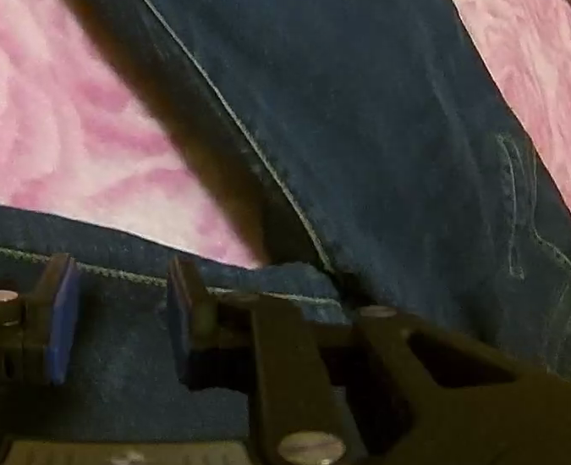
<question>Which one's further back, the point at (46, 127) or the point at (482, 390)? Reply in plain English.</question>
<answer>It would be the point at (46, 127).</answer>
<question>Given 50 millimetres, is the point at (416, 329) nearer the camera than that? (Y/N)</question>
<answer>N</answer>
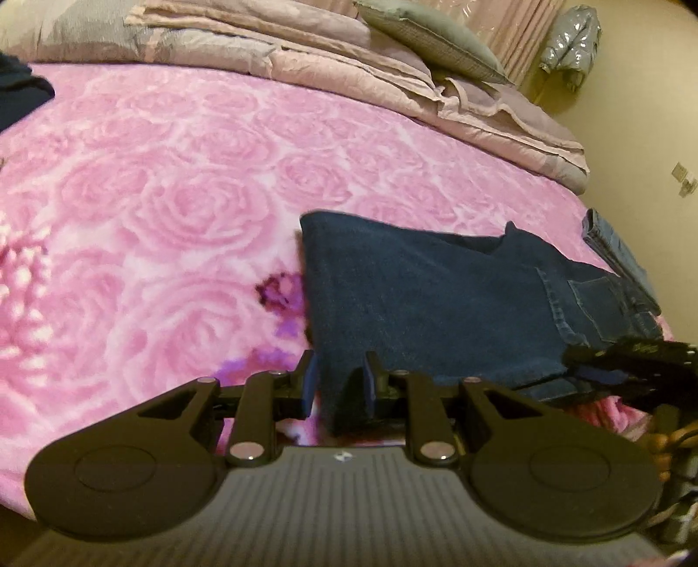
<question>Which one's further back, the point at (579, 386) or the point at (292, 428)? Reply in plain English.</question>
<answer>It would be the point at (579, 386).</answer>
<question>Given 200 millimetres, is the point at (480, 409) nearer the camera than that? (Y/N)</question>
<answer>Y</answer>
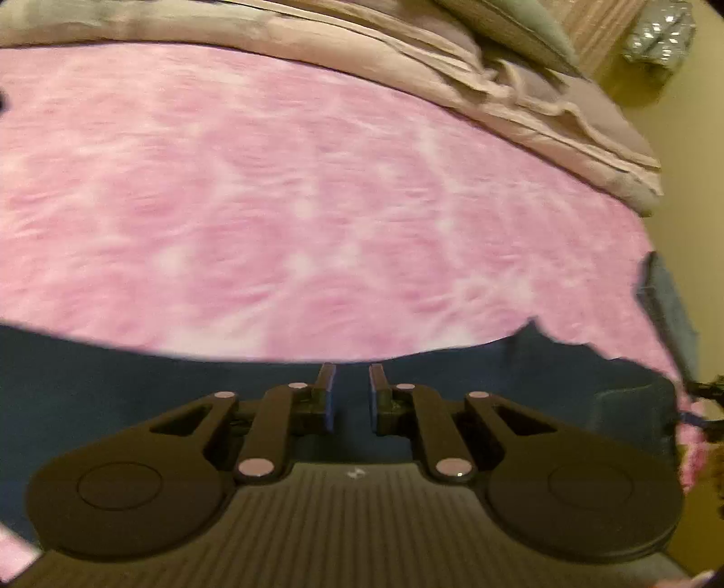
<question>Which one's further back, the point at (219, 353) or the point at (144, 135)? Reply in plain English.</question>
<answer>It would be the point at (144, 135).</answer>
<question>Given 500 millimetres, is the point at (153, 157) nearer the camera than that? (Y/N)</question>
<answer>Y</answer>
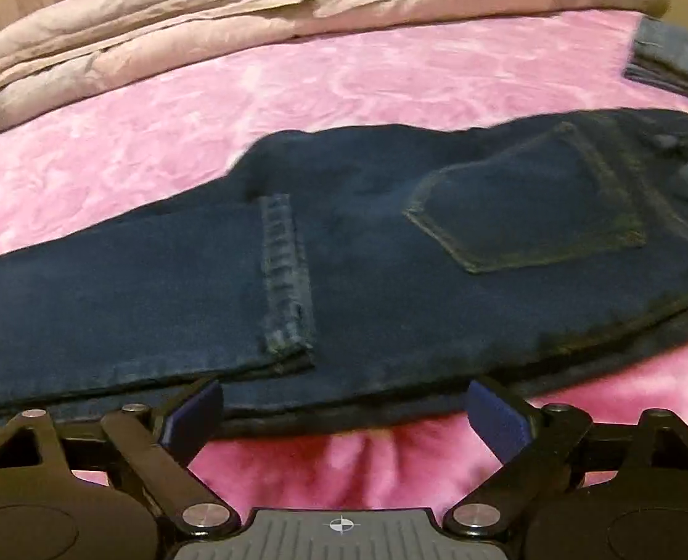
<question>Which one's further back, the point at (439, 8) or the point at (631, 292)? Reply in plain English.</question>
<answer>It would be the point at (439, 8).</answer>
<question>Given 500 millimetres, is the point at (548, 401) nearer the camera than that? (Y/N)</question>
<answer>Y</answer>
